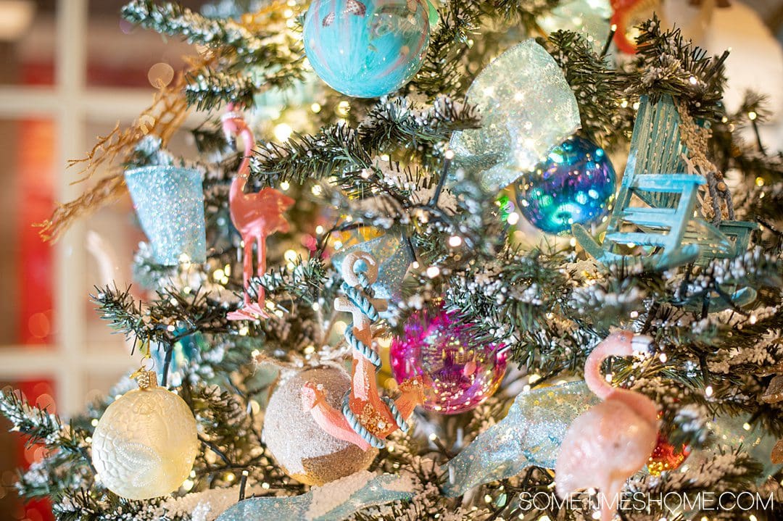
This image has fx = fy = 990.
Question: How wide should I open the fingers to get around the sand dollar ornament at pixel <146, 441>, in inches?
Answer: roughly 2.5 inches

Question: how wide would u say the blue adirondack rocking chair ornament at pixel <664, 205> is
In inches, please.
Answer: roughly 3.6 inches

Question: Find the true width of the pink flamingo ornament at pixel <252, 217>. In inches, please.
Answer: roughly 1.6 inches

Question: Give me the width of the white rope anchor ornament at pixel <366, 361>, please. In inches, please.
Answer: roughly 2.8 inches

